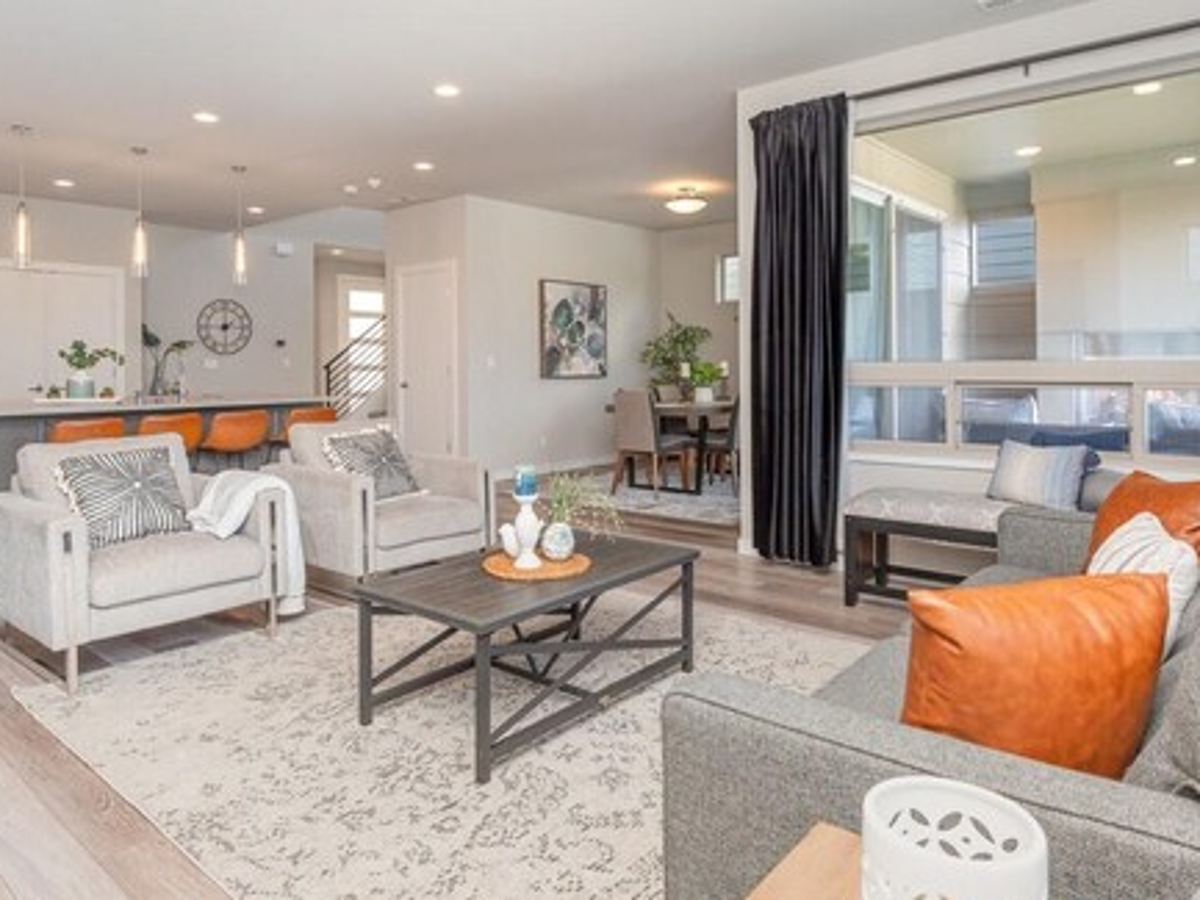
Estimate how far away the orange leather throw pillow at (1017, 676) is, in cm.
115.9
